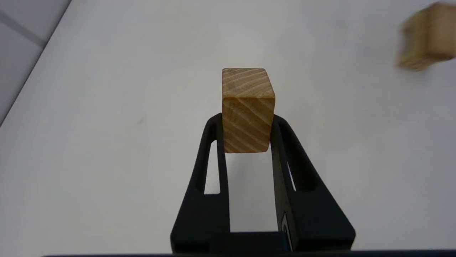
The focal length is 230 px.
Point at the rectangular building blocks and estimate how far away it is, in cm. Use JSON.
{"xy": [248, 110], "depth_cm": 11.4}
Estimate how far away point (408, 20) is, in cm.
28.2
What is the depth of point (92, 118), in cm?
27.4
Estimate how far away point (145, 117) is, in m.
0.28
